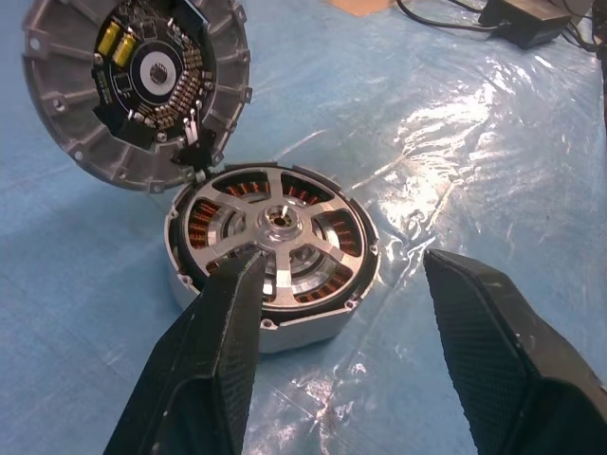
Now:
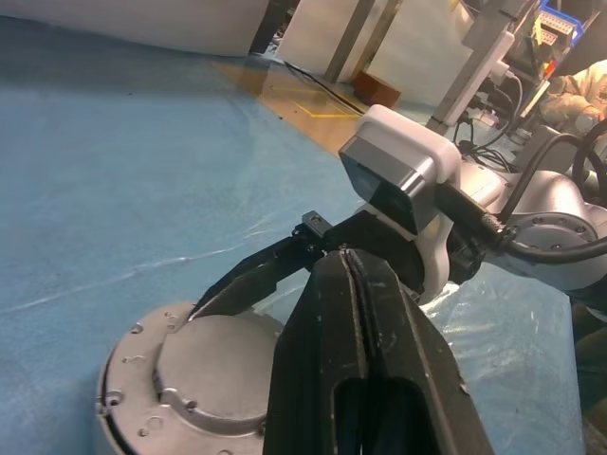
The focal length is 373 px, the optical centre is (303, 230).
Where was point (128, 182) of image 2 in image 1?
hidden
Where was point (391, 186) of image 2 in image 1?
moved
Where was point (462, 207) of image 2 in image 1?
out of view
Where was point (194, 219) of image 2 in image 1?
hidden
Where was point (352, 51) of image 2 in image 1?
out of view
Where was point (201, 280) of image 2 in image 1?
hidden
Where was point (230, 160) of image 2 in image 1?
hidden
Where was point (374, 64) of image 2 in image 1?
out of view
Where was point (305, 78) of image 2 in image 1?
out of view
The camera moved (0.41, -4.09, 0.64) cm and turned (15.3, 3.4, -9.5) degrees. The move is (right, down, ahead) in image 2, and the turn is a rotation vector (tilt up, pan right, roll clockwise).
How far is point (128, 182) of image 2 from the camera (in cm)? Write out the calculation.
Match in image 1: hidden, so can't triangulate
Estimated depth ≈ 30.2 cm
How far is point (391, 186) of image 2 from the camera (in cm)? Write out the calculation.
Match in image 1: it moved, so can't triangulate
Estimated depth ≈ 14.3 cm
